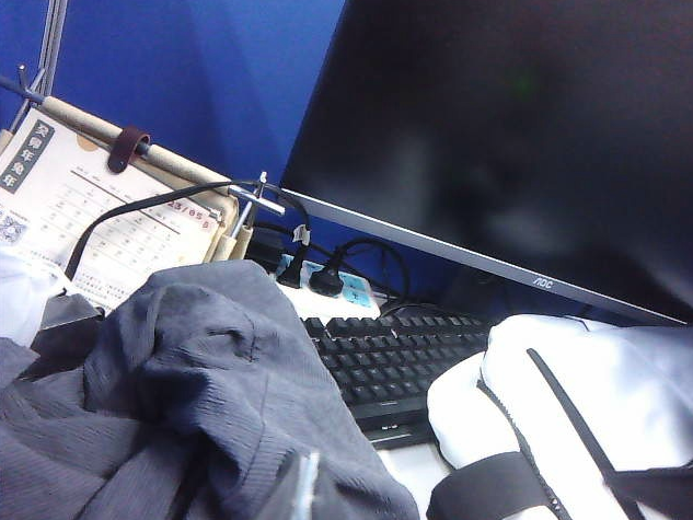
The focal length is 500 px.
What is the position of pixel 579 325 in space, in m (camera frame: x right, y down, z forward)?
(0.206, 0.058, 0.437)

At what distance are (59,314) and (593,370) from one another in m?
0.389

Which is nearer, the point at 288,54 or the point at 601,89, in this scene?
the point at 601,89

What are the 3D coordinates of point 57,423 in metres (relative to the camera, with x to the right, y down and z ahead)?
(-0.116, 0.066, 0.203)

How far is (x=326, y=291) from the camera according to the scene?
566 mm

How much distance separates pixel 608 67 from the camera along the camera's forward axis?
45.0cm

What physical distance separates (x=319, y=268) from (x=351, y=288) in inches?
1.87

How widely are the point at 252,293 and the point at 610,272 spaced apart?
447mm

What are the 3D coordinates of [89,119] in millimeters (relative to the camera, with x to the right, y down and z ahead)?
(-205, -112, 403)

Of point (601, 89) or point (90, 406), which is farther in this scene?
point (601, 89)

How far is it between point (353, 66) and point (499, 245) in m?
0.242

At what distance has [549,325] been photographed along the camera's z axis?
16.75 inches

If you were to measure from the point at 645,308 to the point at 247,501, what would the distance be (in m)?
0.574

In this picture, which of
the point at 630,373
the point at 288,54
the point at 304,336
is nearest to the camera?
the point at 304,336

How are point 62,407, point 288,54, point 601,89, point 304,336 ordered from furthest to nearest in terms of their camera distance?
point 288,54 → point 601,89 → point 304,336 → point 62,407

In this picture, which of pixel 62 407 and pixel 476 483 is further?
pixel 476 483

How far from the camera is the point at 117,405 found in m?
0.242

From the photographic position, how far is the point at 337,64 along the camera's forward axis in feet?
1.366

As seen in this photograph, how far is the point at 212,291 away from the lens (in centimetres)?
27.4

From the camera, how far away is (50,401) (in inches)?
8.45

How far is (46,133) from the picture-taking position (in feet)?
1.310

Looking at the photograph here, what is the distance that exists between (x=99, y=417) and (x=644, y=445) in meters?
0.338

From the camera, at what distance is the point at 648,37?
44.1 cm
